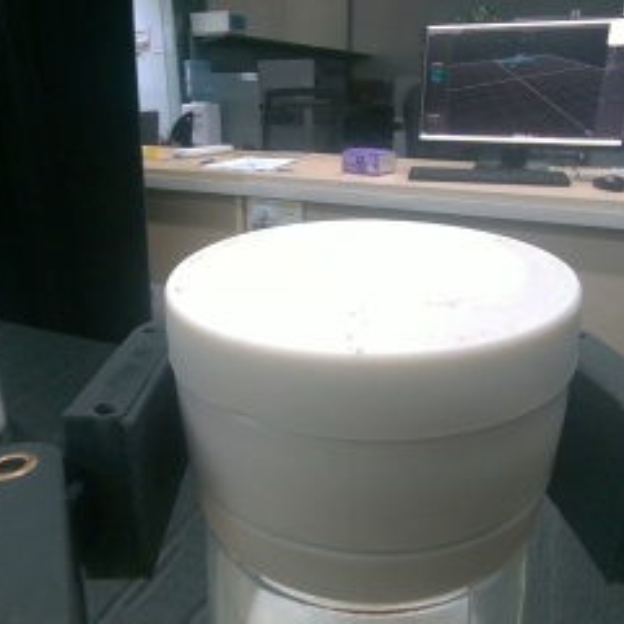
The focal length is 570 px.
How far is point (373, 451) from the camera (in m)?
0.061
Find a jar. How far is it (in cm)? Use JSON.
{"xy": [375, 401], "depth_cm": 5.9}
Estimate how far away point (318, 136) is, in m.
2.675
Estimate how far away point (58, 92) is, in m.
1.401
